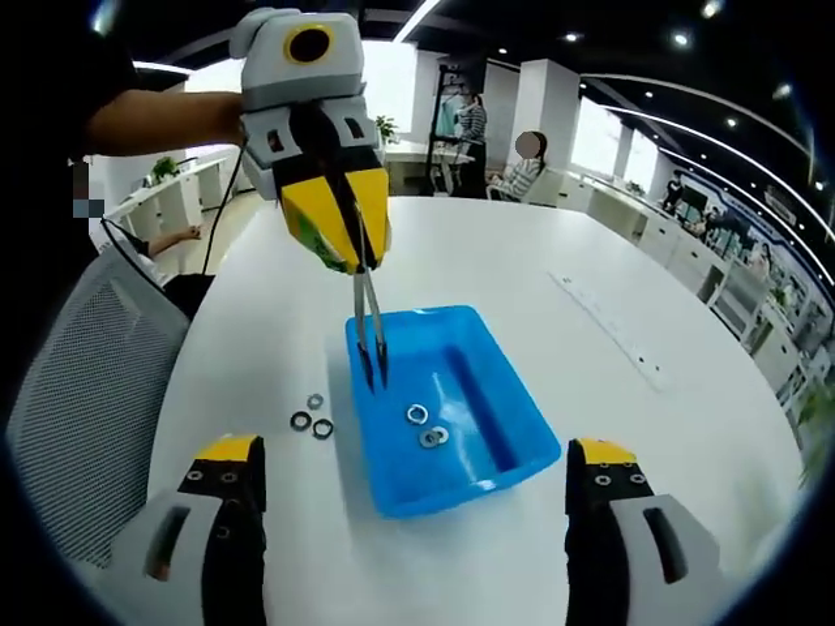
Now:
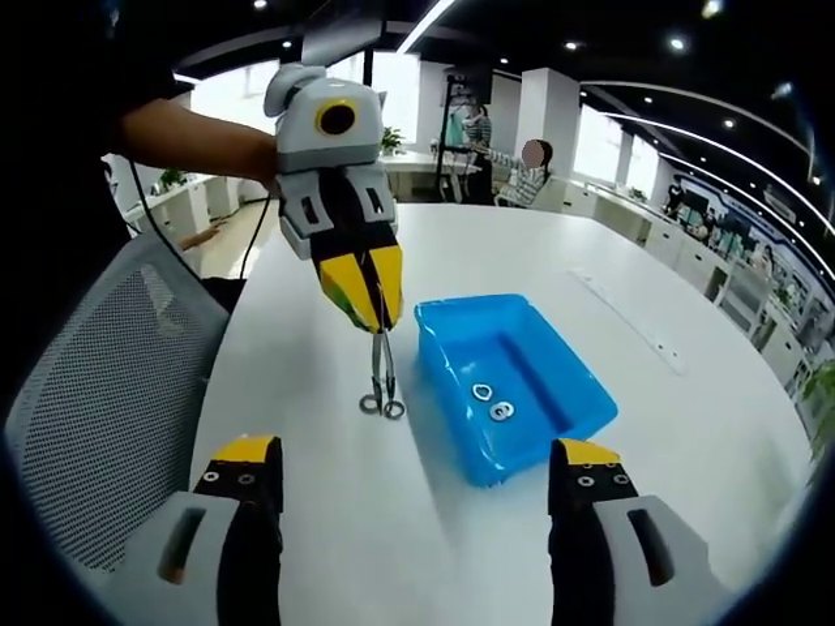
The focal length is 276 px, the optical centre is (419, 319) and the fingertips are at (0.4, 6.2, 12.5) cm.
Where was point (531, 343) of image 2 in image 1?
[479, 361]
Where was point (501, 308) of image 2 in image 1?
[449, 321]
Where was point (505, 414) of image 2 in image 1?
[437, 441]
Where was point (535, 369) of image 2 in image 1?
[482, 390]
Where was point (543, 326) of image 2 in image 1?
[490, 344]
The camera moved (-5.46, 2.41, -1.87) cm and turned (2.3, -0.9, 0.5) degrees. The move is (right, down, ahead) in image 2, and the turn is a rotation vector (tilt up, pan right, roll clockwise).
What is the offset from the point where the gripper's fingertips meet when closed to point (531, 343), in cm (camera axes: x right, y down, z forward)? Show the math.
Same point in image 1: (479, 361)
Lens distortion: too large to triangulate
Depth ≈ 26.7 cm
Right of the camera ≈ 11.5 cm
Down from the camera ≈ 2.5 cm
From the fingertips = (right, down, depth) − fingertips = (11.5, 2.5, 26.7) − (0.4, 6.2, 12.5) = (11.1, -3.7, 14.2) cm
Between the fingers? no
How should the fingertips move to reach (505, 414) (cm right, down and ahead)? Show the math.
Same point in image 1: (437, 441)
Lens distortion: too large to triangulate
Depth ≈ 21.7 cm
Right of the camera ≈ 7.3 cm
Down from the camera ≈ 8.1 cm
From the fingertips = (right, down, depth) − fingertips = (7.3, 8.1, 21.7) − (0.4, 6.2, 12.5) = (6.9, 1.9, 9.2) cm
Between the fingers? no
